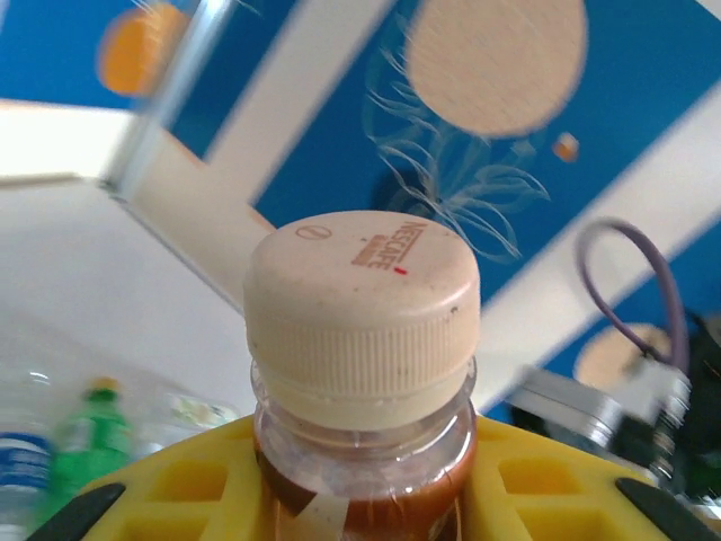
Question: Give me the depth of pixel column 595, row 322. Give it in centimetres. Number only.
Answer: 66.9

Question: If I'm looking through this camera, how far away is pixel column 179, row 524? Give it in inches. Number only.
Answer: 2.3

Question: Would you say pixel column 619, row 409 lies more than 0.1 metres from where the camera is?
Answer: yes

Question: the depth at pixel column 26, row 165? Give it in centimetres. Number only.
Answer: 65.6

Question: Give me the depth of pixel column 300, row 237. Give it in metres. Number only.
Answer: 0.073

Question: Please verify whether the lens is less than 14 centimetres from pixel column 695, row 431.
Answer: no

